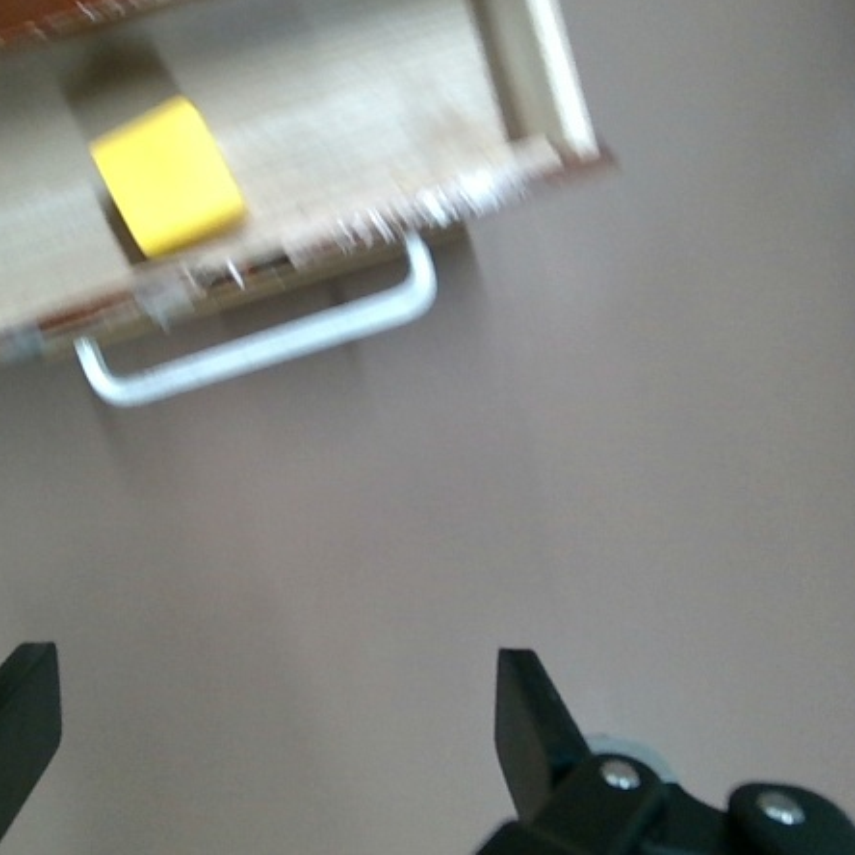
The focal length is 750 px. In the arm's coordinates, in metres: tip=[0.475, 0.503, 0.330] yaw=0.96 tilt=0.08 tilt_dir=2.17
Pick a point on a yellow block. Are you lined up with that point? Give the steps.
Yellow block: at (164, 170)
Going straight down, the gripper lands at: (299, 464)
Gap right in the picture ≈ -0.055 m
Gap up in the picture ≈ 0.152 m
Picture right, in the arm's axes = (cos(yaw), sin(yaw)) = (cos(0.96), sin(0.96)) = (0.574, 0.819)
Picture up, in the arm's axes = (-sin(yaw), cos(yaw)) = (-0.819, 0.574)
Move = gap right × picture right + gap up × picture up = -0.055 × (0.574, 0.819) + 0.152 × (-0.819, 0.574) = (-0.156, 0.042) m
Target = tip + move = (0.475, 0.503) + (-0.156, 0.042) = (0.319, 0.545) m
Length of the move = √((-0.156)² + 0.042²) = 0.162 m
Lined up (within 0.02 m)? 0.162 ≥ 0.02, so no
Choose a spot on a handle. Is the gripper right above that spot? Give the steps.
Handle: at (364, 316)
Going straight down, the gripper lands at: (299, 464)
Gap right in the picture ≈ 0.032 m
Gap up in the picture ≈ 0.088 m
Picture right, in the arm's axes = (cos(yaw), sin(yaw)) = (cos(0.96), sin(0.96)) = (0.574, 0.819)
Picture up, in the arm's axes = (-sin(yaw), cos(yaw)) = (-0.819, 0.574)
Move = gap right × picture right + gap up × picture up = 0.032 × (0.574, 0.819) + 0.088 × (-0.819, 0.574) = (-0.054, 0.077) m
Target = tip + move = (0.475, 0.503) + (-0.054, 0.077) = (0.421, 0.580) m
Length of the move = √((-0.054)² + 0.077²) = 0.094 m
Lined up (within 0.02 m)? 0.094 ≥ 0.02, so no
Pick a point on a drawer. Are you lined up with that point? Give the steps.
Drawer: at (388, 93)
Going straight down, the gripper lands at: (299, 464)
Gap right in the picture ≈ 0.047 m
Gap up in the picture ≈ 0.200 m
Picture right, in the arm's axes = (cos(yaw), sin(yaw)) = (cos(0.96), sin(0.96)) = (0.574, 0.819)
Picture up, in the arm's axes = (-sin(yaw), cos(yaw)) = (-0.819, 0.574)
Move = gap right × picture right + gap up × picture up = 0.047 × (0.574, 0.819) + 0.200 × (-0.819, 0.574) = (-0.137, 0.153) m
Target = tip + move = (0.475, 0.503) + (-0.137, 0.153) = (0.338, 0.656) m
Length of the move = √((-0.137)² + 0.153²) = 0.205 m
Lined up (within 0.02 m)? 0.205 ≥ 0.02, so no
